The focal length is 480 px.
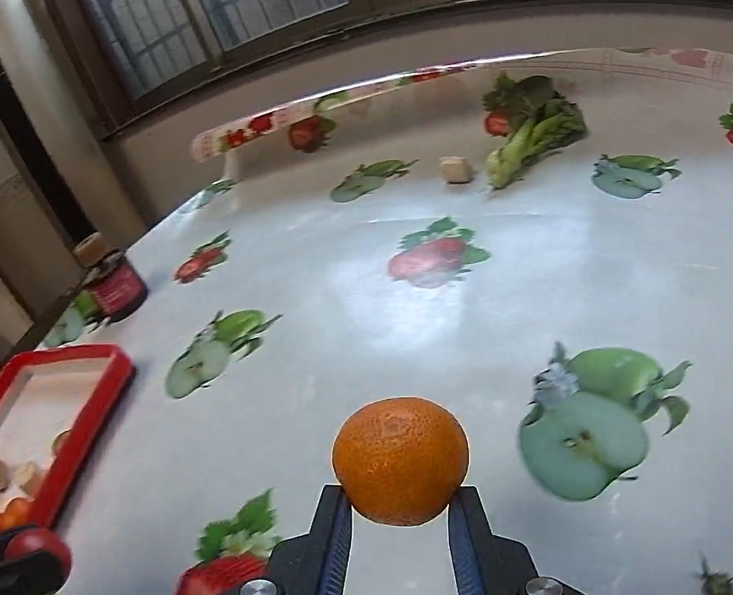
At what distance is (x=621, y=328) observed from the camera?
235 mm

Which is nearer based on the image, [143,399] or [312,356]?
[312,356]

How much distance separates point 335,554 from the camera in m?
0.089

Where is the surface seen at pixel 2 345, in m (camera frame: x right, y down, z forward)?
(-1.721, 0.140, 1.782)

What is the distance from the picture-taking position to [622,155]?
39.3cm

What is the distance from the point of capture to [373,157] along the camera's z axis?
55.9 centimetres

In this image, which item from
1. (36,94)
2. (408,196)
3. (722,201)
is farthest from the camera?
(36,94)

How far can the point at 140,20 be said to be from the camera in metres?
1.749

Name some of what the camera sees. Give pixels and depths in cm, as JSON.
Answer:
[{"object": "beige cube", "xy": [457, 167], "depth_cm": 42.3}, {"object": "insect", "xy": [722, 585], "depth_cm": 11.8}, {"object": "leafy green vegetable", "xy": [530, 134], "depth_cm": 41.9}]

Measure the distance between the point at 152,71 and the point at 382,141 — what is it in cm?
191.9

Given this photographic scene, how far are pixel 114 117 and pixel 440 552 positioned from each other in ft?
7.576

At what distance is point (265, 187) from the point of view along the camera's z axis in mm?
604

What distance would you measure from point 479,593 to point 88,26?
2.461 metres

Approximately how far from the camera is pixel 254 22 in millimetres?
1571

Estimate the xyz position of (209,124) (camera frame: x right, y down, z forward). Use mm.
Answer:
(-599, -681, 1695)

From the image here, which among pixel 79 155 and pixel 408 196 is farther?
pixel 79 155

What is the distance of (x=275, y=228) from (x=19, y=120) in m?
1.789

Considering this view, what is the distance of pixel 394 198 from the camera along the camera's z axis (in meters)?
0.449
